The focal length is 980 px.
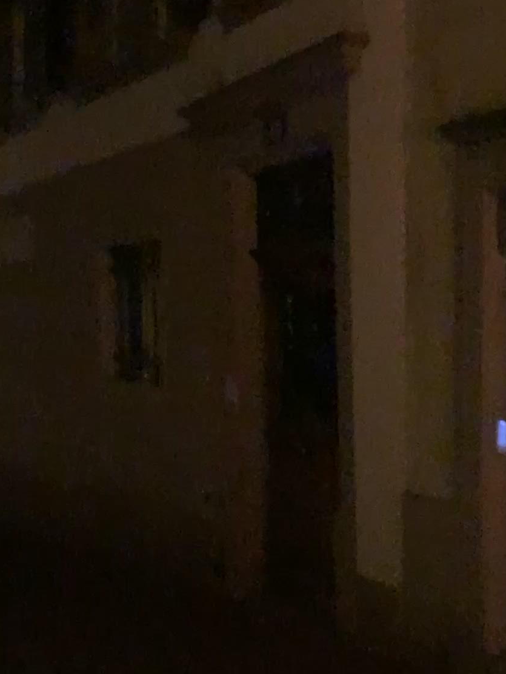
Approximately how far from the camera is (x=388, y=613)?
4.62 m

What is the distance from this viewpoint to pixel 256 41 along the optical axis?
4.84 meters

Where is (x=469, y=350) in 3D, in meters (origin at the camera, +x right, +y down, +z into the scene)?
(0.94, 0.06, 4.23)

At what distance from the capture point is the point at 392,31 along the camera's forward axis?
450 centimetres

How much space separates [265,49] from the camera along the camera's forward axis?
15.8 feet

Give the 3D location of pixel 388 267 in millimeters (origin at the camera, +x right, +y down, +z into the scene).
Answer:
(640, -326, 4610)

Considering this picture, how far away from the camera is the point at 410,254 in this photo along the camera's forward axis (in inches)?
172

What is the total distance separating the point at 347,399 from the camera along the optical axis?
4788mm

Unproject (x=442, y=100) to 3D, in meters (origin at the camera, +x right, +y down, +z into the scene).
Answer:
(0.83, -1.03, 4.24)

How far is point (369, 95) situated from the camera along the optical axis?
4.61 meters

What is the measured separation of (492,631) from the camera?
4166 millimetres

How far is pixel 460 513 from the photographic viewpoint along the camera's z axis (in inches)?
167
